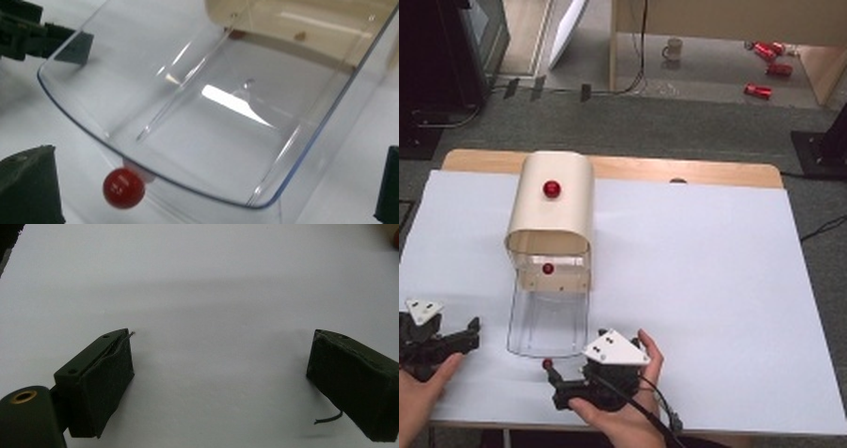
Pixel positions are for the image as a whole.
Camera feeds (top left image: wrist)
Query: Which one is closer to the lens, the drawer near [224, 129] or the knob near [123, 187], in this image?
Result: knob
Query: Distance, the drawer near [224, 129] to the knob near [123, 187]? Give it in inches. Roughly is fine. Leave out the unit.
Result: 3
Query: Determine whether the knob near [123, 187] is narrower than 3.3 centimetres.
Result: Yes.
